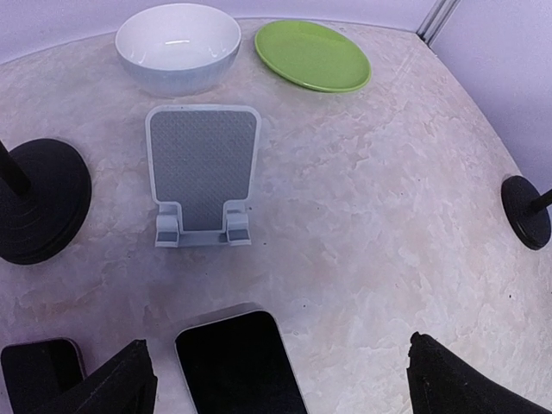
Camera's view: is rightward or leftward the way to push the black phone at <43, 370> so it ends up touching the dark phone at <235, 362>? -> Rightward.
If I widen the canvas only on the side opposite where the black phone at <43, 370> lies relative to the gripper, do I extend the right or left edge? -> Right.
